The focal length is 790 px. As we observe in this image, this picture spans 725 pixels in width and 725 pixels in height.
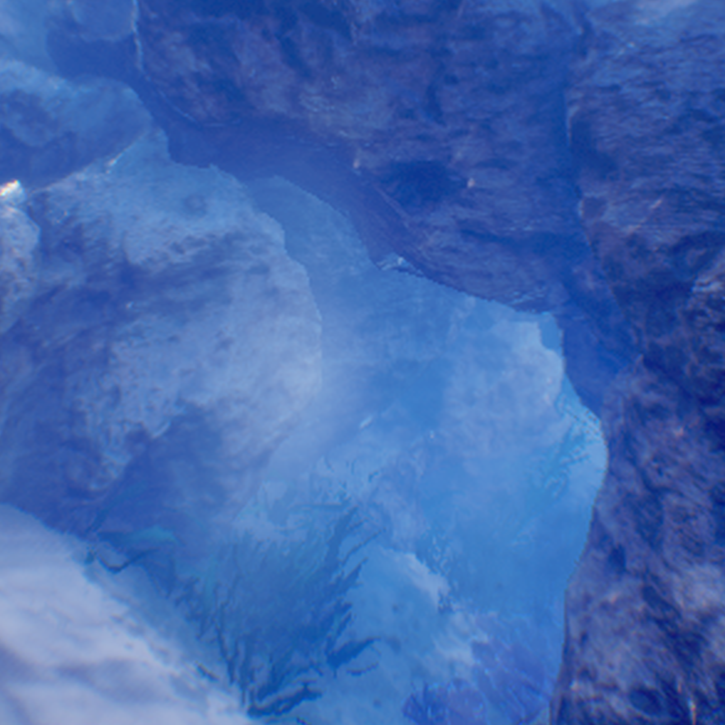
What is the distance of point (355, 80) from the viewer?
6878mm

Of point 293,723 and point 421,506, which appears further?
point 421,506

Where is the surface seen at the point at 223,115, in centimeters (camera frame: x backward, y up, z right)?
(-741, 244, -136)

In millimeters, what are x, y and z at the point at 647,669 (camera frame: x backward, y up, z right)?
(-5771, -1959, 1901)

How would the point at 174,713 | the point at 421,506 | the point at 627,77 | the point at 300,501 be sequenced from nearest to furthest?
the point at 627,77 → the point at 174,713 → the point at 300,501 → the point at 421,506

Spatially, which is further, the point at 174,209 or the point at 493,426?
the point at 493,426

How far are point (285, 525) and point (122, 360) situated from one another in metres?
4.65

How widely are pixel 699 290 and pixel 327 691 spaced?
20.9ft

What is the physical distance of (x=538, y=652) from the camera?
1350 centimetres

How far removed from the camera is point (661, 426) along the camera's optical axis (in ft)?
21.5

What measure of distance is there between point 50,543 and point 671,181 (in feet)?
21.5

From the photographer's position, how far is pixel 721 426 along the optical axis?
573 centimetres

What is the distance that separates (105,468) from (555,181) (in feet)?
17.5

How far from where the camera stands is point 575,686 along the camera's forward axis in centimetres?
617

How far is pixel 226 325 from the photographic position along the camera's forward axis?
28.9 ft

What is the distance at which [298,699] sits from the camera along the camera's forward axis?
328 inches

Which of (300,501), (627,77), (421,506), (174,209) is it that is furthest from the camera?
(421,506)

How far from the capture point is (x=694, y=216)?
5865mm

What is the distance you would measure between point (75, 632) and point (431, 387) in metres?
8.95

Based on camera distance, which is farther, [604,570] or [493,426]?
[493,426]

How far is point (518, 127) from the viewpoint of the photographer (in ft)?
24.0

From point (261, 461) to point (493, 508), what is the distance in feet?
27.3

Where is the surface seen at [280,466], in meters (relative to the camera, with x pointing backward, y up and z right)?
(-12.95, -1.48, -1.27)
